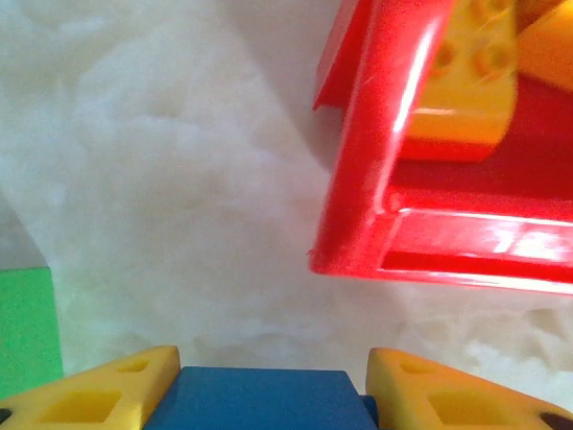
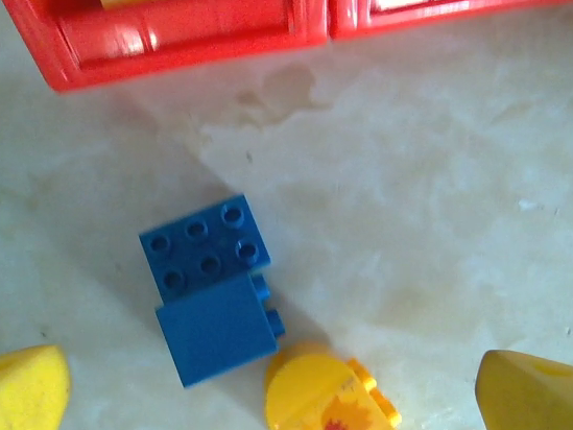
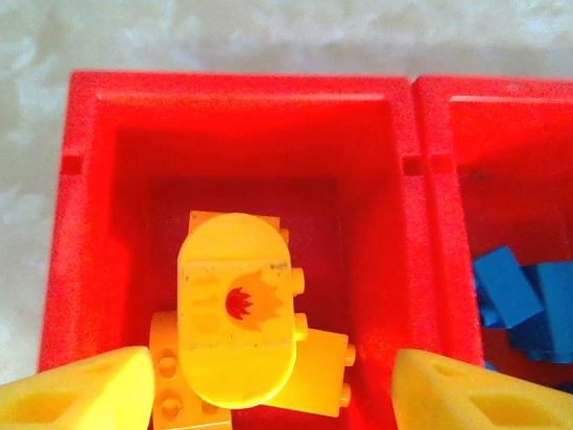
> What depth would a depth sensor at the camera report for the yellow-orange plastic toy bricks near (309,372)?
About 162 millimeters from the camera.
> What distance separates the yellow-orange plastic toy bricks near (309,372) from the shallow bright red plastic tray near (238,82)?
About 113 millimeters.
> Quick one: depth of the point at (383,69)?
About 241 millimeters.
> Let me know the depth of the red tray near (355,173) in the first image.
The red tray near (355,173) in the first image sits about 76 millimeters away.
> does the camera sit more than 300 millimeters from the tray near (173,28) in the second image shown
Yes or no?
No
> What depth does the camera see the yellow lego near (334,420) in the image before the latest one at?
Estimated at 147 millimeters.
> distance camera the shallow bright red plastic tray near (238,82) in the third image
That's 142 millimeters.
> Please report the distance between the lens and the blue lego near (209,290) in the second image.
Depth: 156 millimeters.
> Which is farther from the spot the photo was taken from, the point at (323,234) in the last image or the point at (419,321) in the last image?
Probably the point at (323,234) in the last image.
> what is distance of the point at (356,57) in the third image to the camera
241 millimeters.
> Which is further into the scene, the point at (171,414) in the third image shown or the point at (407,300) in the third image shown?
The point at (171,414) in the third image shown is the more distant one.
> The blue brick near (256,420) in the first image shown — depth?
About 71 millimeters.
